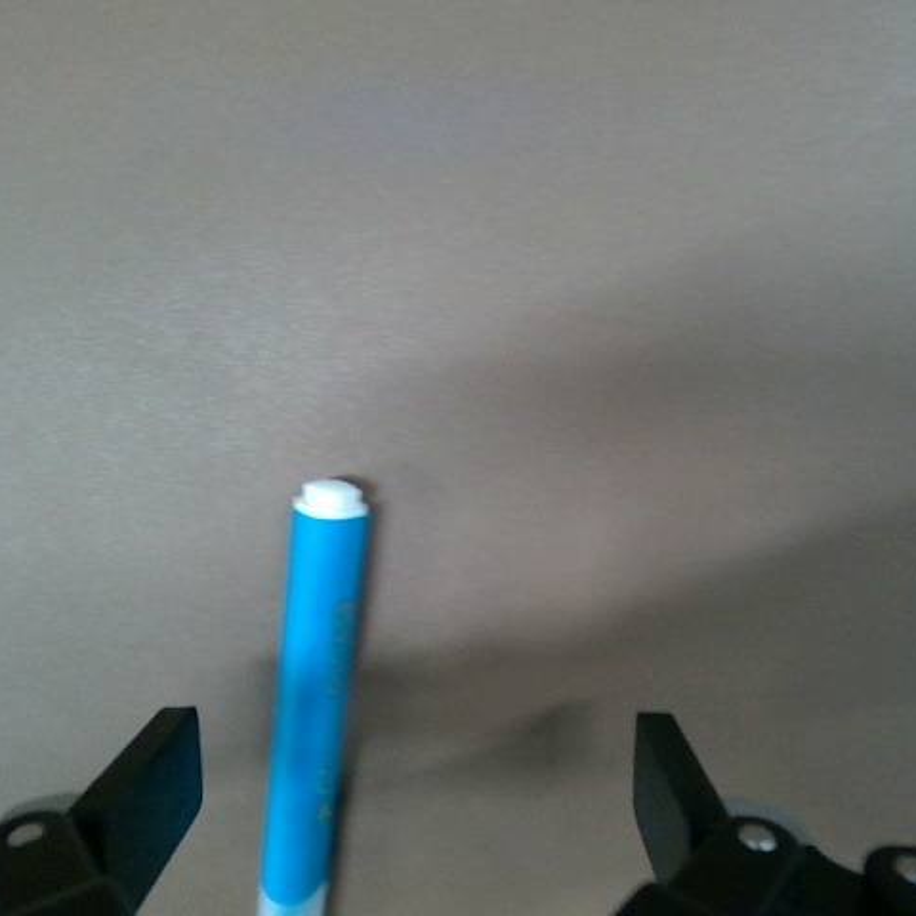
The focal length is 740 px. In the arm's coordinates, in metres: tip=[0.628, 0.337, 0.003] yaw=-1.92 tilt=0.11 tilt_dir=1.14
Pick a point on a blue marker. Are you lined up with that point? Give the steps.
Blue marker: pixel (319, 697)
Going straight down, the gripper lands at: (433, 707)
Offset right in the picture ≈ -0.025 m
Offset up in the picture ≈ 0.006 m
Picture right, in the arm's axes = (cos(yaw), sin(yaw)) = (cos(-1.92), sin(-1.92)) = (-0.342, -0.940)
Picture up, in the arm's axes = (-sin(yaw), cos(yaw)) = (0.940, -0.342)
Move = offset right * picture right + offset up * picture up = -0.025 * (-0.342, -0.940) + 0.006 * (0.940, -0.342) = (0.014, 0.021) m
New position = tip + move = (0.628, 0.337) + (0.014, 0.021) = (0.642, 0.358) m
Distance to move = sqrt(0.014^2 + 0.021^2) = 0.025 m
Lined up (within 0.02 m)? 0.025 >= 0.02, so no
